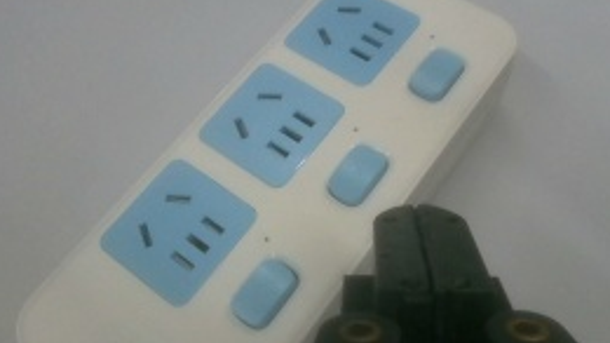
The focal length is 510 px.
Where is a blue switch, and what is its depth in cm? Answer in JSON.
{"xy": [261, 297], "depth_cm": 13.1}
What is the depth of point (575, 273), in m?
0.18
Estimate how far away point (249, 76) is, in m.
0.16
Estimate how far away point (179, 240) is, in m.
0.14
